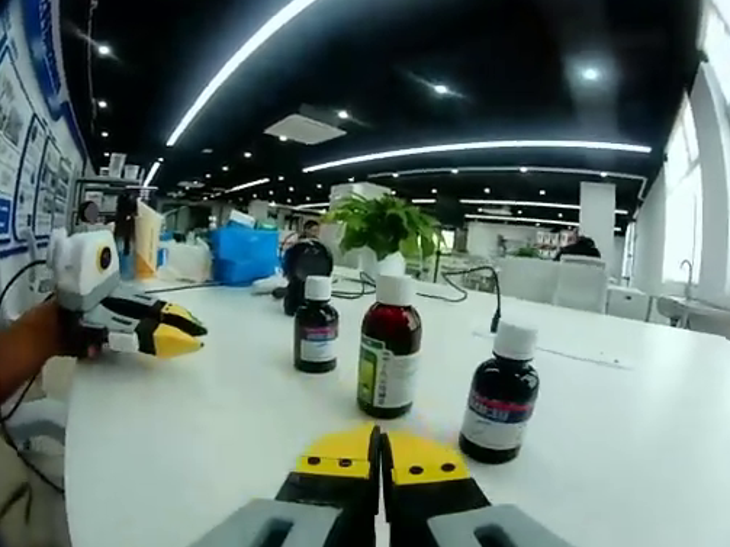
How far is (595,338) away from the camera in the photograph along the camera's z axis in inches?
19.09

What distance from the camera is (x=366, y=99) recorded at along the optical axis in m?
3.408

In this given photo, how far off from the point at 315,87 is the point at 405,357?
3.885 m

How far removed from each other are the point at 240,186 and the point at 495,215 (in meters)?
4.992

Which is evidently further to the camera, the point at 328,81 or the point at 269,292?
the point at 328,81

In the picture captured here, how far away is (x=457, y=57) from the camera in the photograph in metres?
2.339

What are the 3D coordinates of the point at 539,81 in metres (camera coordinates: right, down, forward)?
(1.728, -2.003, 2.319)

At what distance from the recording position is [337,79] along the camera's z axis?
3.044 metres

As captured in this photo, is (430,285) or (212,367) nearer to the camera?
(212,367)

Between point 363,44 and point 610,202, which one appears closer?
point 363,44

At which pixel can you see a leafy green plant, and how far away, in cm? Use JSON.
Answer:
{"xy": [379, 225], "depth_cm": 95.1}

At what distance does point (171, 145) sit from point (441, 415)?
253.34 inches

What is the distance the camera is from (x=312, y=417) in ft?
0.738

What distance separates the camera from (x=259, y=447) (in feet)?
0.573

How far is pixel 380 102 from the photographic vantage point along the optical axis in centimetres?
343.7

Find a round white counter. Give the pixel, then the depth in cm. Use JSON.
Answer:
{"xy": [205, 431], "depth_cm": 17.9}

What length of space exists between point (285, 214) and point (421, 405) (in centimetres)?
575.8

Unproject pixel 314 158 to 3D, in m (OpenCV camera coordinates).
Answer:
(-0.963, -2.114, 5.350)

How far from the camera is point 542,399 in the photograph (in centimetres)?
25.8
